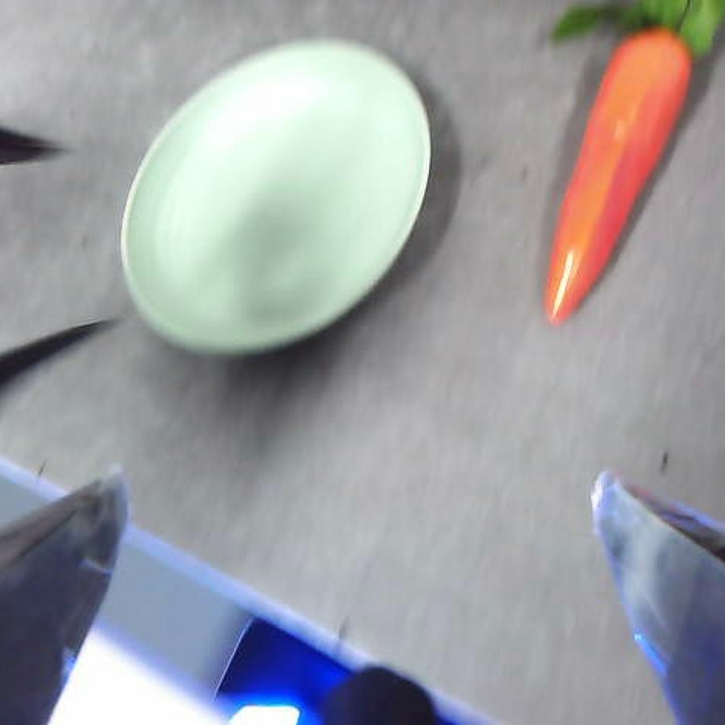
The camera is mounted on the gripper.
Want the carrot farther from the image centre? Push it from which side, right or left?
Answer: Left.
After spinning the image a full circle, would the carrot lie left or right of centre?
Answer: Right.
